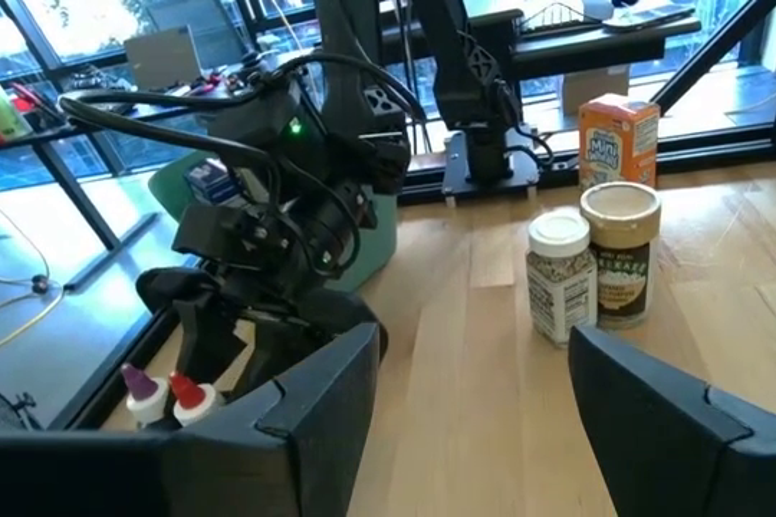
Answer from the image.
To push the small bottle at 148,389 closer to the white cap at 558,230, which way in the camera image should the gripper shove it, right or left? right
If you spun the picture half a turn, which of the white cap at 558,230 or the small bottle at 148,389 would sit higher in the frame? the small bottle
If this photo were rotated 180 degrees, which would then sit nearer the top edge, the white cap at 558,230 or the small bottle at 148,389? the small bottle
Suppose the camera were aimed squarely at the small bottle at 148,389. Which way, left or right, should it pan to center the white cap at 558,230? right
